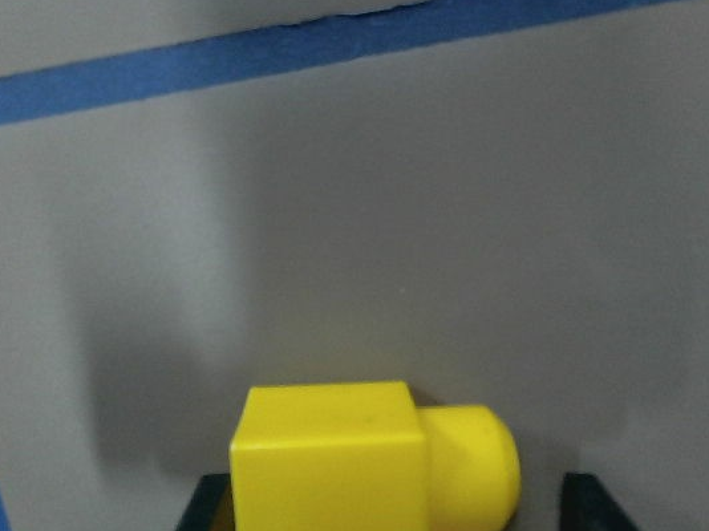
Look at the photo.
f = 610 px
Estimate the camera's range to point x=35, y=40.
0.129 m
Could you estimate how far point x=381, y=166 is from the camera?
0.136 m
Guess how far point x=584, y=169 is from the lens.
0.138 m
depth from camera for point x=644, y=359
0.147 m
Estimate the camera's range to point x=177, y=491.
0.150 m
